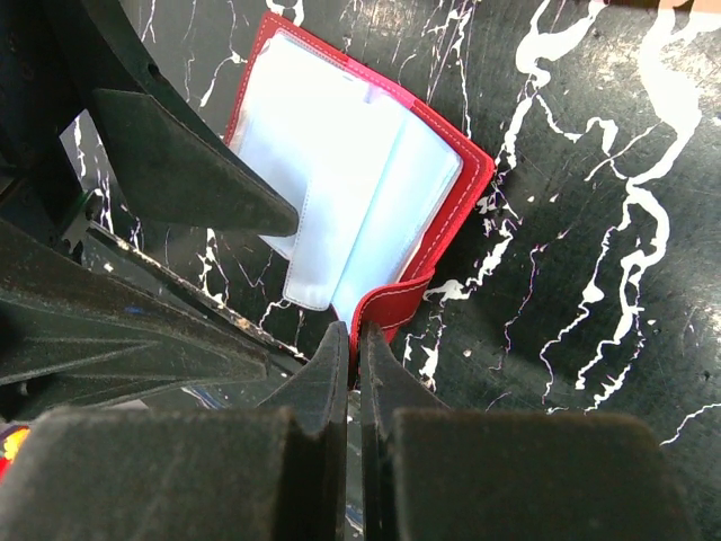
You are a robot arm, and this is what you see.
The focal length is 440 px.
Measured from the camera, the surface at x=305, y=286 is 23 centimetres away.
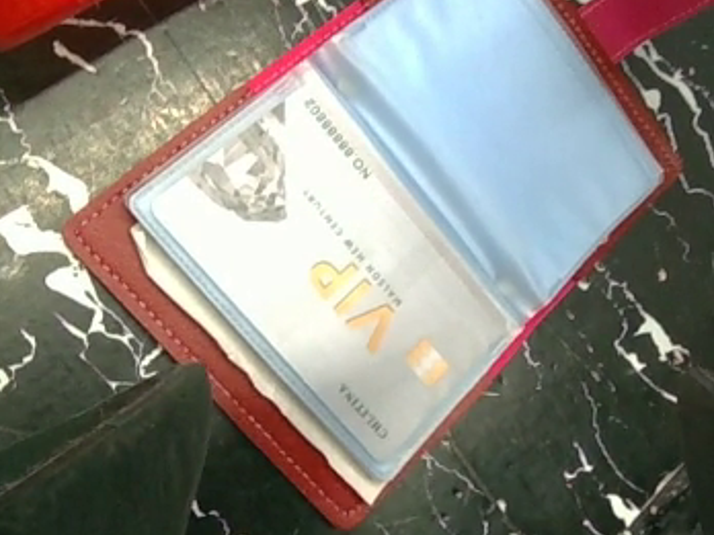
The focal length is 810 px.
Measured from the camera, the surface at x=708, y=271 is 26 centimetres away.
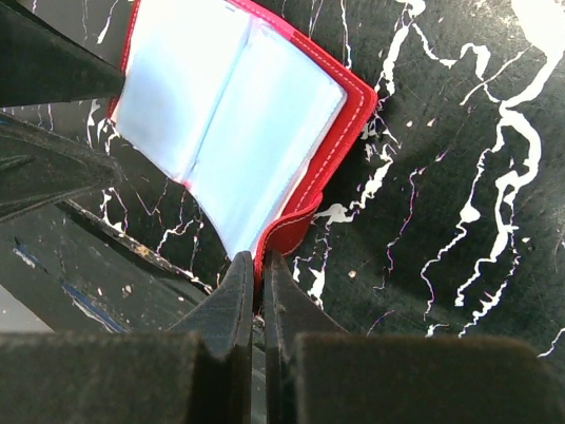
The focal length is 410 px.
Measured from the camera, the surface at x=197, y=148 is 21 centimetres away.
